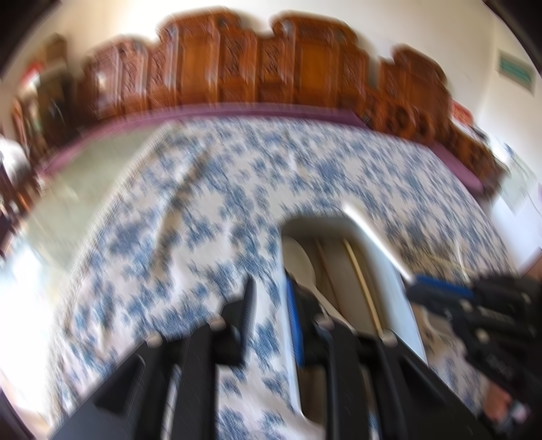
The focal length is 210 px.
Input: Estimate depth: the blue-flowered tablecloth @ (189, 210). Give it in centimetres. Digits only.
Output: 29.8
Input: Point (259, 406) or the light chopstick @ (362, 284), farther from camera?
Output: light chopstick @ (362, 284)
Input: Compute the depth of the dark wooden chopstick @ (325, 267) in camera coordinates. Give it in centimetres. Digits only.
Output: 24.8
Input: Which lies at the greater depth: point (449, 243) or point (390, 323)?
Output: point (449, 243)
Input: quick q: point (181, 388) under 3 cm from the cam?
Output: No
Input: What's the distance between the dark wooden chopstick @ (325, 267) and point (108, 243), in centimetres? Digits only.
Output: 31.4
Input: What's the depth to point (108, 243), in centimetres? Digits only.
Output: 24.3
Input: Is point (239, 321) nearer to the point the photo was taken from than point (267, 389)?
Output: Yes
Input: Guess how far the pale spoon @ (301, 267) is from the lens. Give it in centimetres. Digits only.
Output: 22.9
